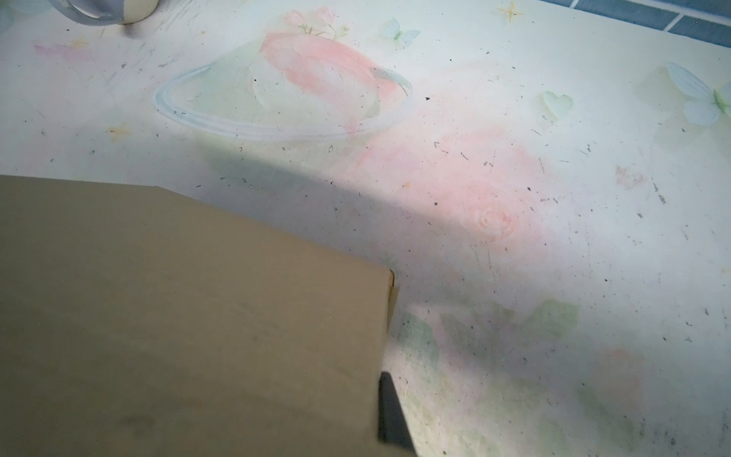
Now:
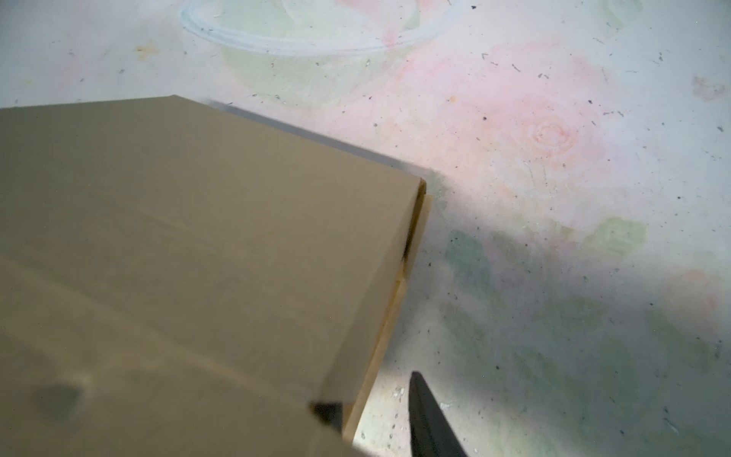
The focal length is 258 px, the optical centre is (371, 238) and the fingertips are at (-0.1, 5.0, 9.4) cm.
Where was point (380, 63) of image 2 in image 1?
[342, 149]
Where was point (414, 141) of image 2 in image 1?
[371, 225]
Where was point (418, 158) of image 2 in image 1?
[374, 242]
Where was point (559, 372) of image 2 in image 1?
[501, 455]
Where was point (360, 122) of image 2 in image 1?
[322, 206]
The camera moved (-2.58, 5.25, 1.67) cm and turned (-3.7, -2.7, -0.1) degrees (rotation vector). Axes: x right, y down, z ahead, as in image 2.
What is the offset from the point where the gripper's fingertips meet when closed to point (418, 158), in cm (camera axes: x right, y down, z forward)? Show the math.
In image 1: (374, 242)
Lens distortion: small, but non-square pixels can throw off triangulation
Depth ≈ 22.1 cm
Right of the camera ≈ 4.0 cm
Down from the camera ≈ -6.4 cm
From the fingertips = (right, down, depth) − fingertips = (4.0, -6.4, 22.1) − (-0.1, 5.0, 9.4) = (4.1, -11.4, 12.7) cm
Would the fingertips close on that exact spot? no
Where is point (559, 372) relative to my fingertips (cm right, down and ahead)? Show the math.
In image 1: (501, 455)
Lens distortion: small, but non-square pixels can throw off triangulation
Depth ≈ 18.2 cm
Right of the camera ≈ 13.2 cm
Down from the camera ≈ 8.8 cm
From the fingertips = (right, down, depth) − fingertips = (13.2, 8.8, 18.2) − (-0.1, 5.0, 9.4) = (13.3, 3.8, 8.8) cm
Would the fingertips close on that exact spot? no
